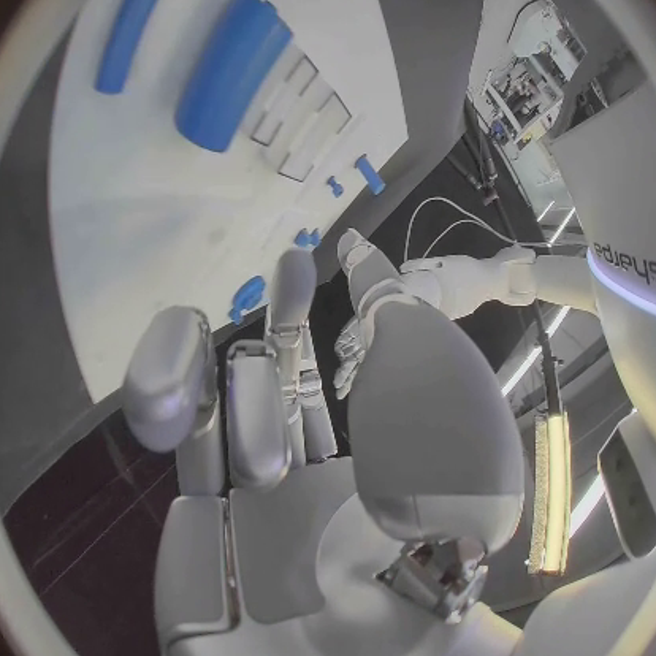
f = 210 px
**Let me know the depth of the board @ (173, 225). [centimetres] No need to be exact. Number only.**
13

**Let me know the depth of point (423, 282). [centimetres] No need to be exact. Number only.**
35

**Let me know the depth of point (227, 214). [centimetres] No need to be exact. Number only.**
17

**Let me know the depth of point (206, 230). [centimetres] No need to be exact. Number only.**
16

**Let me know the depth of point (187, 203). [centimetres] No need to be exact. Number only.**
13

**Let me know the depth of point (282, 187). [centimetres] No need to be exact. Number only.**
20

